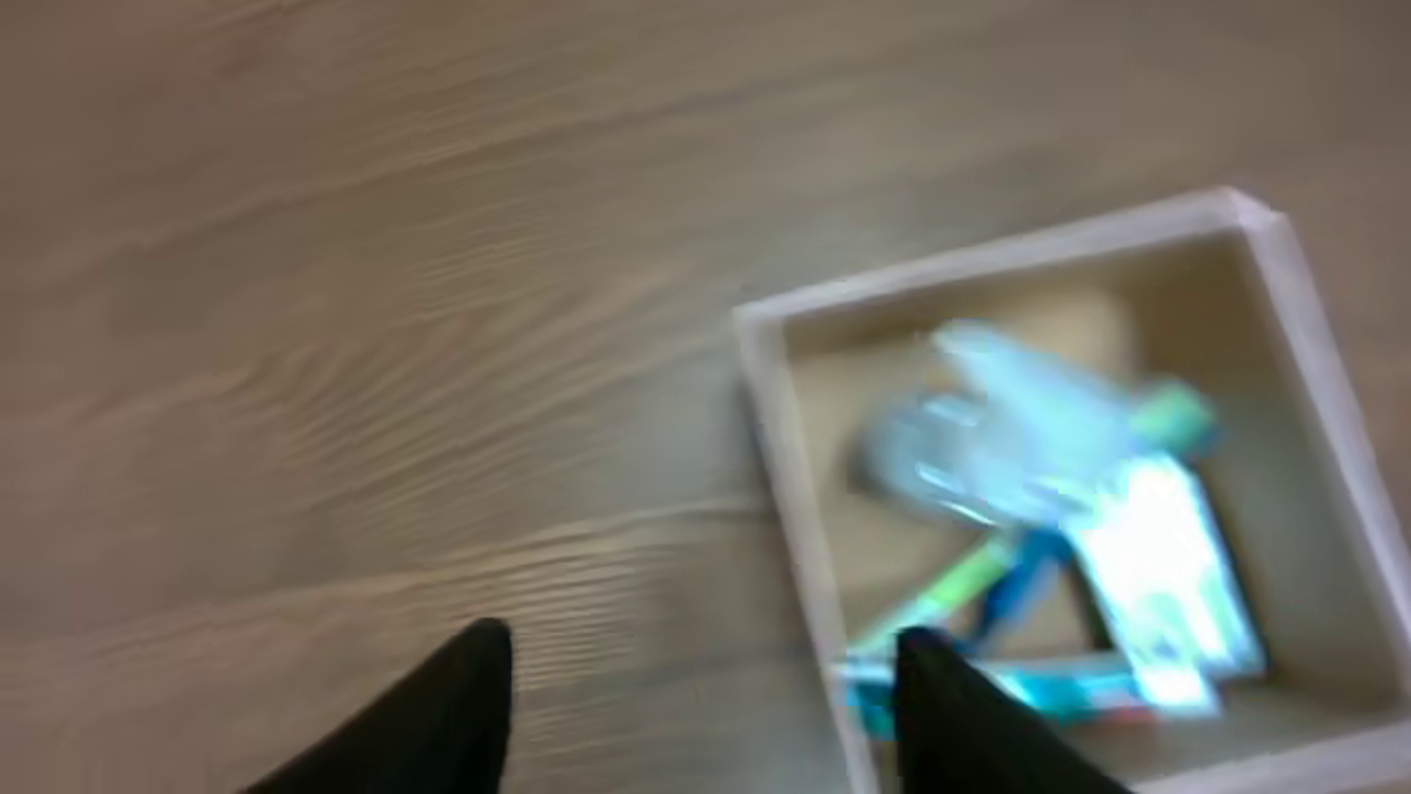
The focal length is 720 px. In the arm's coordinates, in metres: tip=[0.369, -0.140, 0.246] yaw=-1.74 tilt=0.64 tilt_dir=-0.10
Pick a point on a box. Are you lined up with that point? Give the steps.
Box: at (1162, 287)
Going straight down, the gripper lands at: (733, 564)
Error right in the picture ≈ 0.189 m
Error up in the picture ≈ 0.122 m
Picture right, in the arm's axes = (cos(yaw), sin(yaw)) = (cos(-1.74), sin(-1.74)) = (-0.168, -0.986)
Picture up, in the arm's axes = (-sin(yaw), cos(yaw)) = (0.986, -0.168)
Move = error right × picture right + error up × picture up = 0.189 × (-0.168, -0.986) + 0.122 × (0.986, -0.168) = (0.089, -0.207) m
Goal = tip + move = (0.369, -0.140) + (0.089, -0.207) = (0.458, -0.347) m
Length of the move = √(0.089² + (-0.207)²) = 0.225 m
Lined up (within 0.02 m)? 0.225 ≥ 0.02, so no
